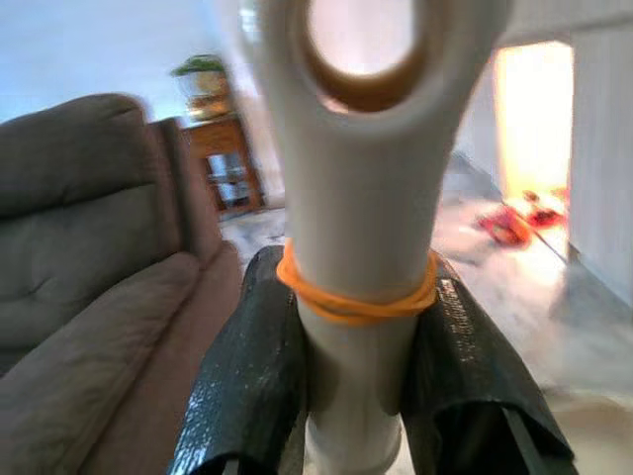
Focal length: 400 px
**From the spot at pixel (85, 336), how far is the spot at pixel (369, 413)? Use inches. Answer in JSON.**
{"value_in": 36}

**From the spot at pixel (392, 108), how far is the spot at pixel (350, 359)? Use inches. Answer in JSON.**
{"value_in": 2}

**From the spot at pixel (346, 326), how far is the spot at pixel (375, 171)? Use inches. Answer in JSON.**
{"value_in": 1}

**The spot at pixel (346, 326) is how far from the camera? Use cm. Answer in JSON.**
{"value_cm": 6}

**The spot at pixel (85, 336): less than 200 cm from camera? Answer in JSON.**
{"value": true}

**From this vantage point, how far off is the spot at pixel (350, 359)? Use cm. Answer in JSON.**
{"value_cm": 7}

